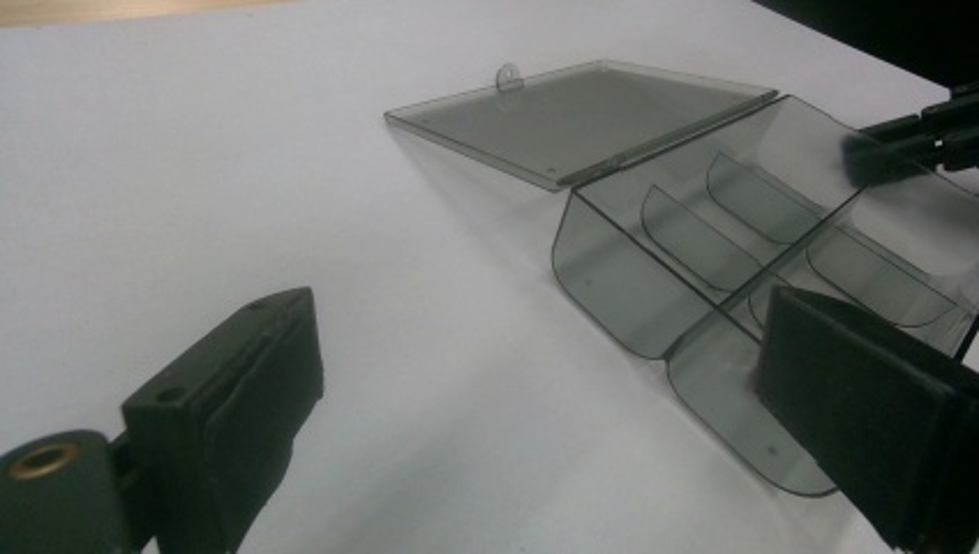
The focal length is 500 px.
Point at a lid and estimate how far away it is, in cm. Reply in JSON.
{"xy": [559, 125], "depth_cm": 28.9}
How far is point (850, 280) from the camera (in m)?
0.239
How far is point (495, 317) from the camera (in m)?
0.189
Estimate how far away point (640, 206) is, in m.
0.227
